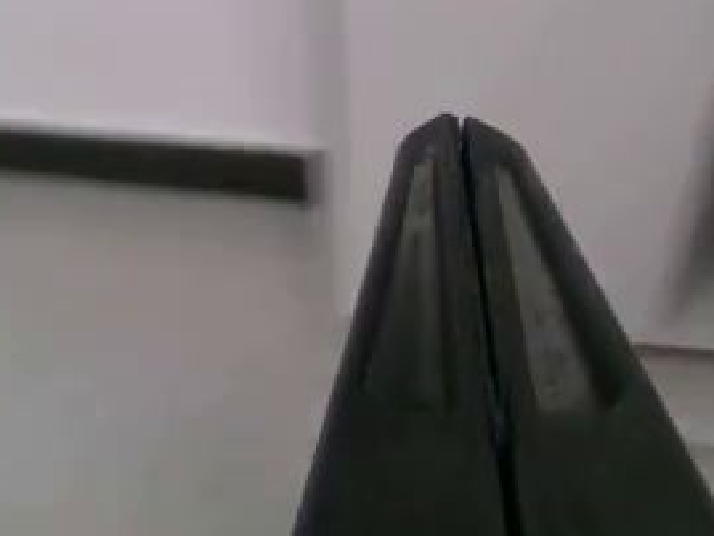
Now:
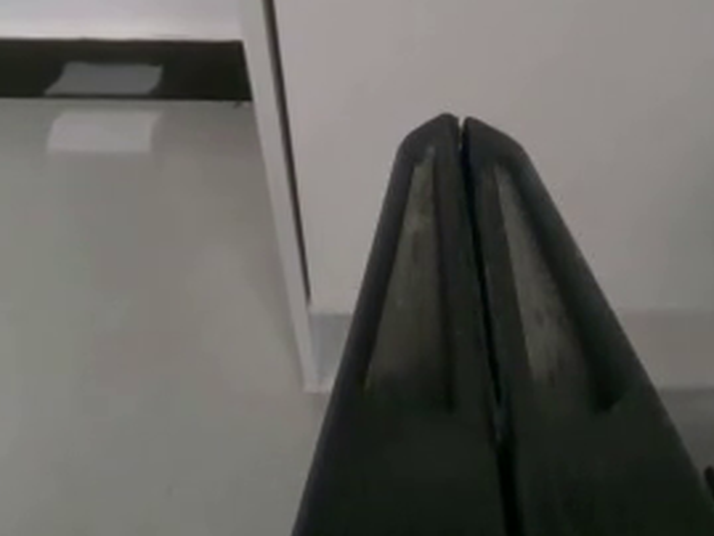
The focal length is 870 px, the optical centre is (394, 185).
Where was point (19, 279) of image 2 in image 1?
[136, 308]
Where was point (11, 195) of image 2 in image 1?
[139, 250]
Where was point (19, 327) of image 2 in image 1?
[131, 340]
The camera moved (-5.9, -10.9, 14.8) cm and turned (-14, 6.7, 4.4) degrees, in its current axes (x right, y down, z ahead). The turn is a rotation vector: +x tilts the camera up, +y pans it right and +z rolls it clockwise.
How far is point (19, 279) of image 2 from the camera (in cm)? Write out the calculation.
Match in image 1: (136, 308)
Lens distortion: small
Corrected for the turn = (136, 308) rotated by (14, -6.7, -4.4) degrees = (25, 119)
Disparity in y = 119 - 279 = -160 px
Pixels from centre = 119 - 185 = -66 px
Depth = (focal length · move down - pixels from centre · move ahead) / disparity = (870 · (-10.9) - (-66) · 14.8) / (-160) = (-9483 - (-976.8)) / (-160) = -8506.2 / (-160) = 53.2 cm
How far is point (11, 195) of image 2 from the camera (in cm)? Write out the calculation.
Match in image 1: (139, 250)
Lens distortion: small
Corrected for the turn = (139, 250) rotated by (14, -6.7, -4.4) degrees = (19, 59)
Disparity in y = 59 - 195 = -136 px
Pixels from centre = 59 - 185 = -126 px
Depth = (focal length · move down - pixels from centre · move ahead) / disparity = (870 · (-10.9) - (-126) · 14.8) / (-136) = (-9483 - (-1864.8)) / (-136) = -7618.2 / (-136) = 56.0 cm
